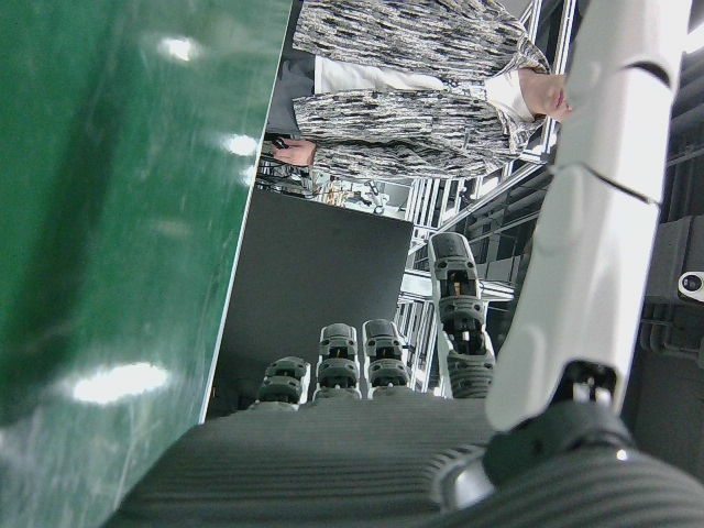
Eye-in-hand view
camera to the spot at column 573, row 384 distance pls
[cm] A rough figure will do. 7 centimetres
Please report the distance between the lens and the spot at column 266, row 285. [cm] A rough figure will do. 59 centimetres
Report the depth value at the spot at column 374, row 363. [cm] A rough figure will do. 24 centimetres
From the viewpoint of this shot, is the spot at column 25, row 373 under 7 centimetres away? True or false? False
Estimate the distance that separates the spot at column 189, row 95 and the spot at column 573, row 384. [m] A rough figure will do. 0.14 metres
